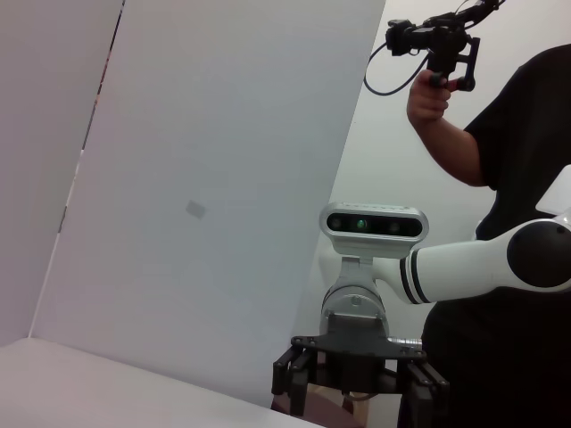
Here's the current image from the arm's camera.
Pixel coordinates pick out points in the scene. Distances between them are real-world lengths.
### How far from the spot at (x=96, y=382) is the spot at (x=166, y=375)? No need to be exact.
Around 12 centimeters.

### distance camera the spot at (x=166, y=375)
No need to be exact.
Around 84 centimeters.

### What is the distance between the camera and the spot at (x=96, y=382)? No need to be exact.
Around 74 centimeters.

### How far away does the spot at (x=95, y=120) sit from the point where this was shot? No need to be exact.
Around 85 centimeters.

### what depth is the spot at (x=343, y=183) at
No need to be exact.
Around 216 centimeters.

